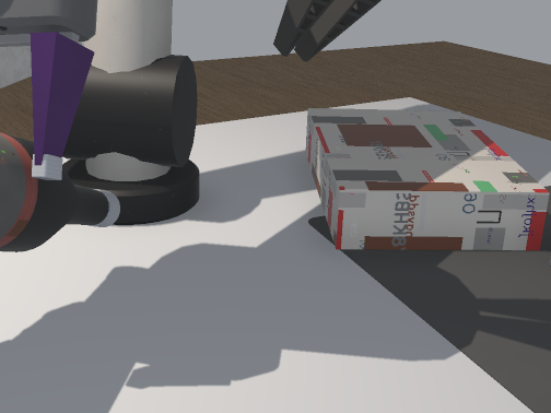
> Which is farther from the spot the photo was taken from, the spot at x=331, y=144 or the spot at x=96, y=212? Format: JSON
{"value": "spot at x=331, y=144"}
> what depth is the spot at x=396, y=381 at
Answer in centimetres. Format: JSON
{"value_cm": 52.0}
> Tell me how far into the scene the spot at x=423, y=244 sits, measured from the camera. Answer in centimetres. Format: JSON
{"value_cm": 71.8}
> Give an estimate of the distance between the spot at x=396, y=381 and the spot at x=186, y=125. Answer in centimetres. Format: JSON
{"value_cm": 37.2}
